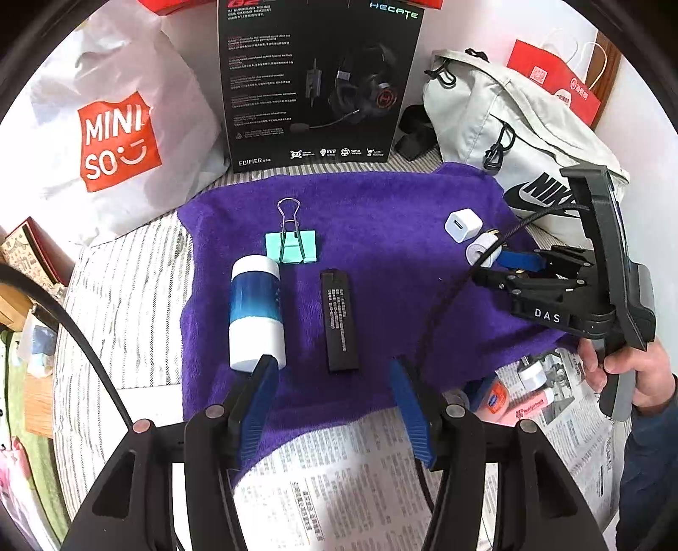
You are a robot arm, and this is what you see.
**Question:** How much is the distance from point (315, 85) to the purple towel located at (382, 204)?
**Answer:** 15.4 cm

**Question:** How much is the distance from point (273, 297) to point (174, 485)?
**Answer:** 15.7 cm

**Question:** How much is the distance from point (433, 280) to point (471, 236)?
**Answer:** 8.0 cm

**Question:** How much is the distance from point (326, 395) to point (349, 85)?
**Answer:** 30.3 cm

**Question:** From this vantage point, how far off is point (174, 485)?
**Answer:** 11.8 cm

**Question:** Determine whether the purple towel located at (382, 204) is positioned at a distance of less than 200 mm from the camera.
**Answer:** no

